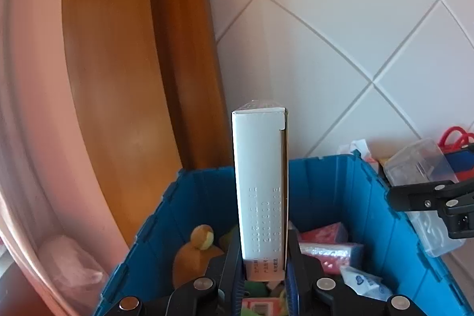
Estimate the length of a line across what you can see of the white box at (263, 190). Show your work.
Actual size ≈ 1.7 cm
Endpoints: (236, 191), (286, 190)
Size in pixels = √((286 - 236)² + (191 - 190)²) = 50 px
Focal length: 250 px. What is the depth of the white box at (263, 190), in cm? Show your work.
Depth = focal length × actual size / size in pixels = 250 × 1.7 / 50 = 8.5 cm
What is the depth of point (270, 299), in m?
0.338
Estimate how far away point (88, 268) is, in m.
0.763
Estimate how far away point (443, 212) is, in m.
0.112
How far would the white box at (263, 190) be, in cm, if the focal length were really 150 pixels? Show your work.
Depth = focal length × actual size / size in pixels = 150 × 1.7 / 50 = 5.1 cm
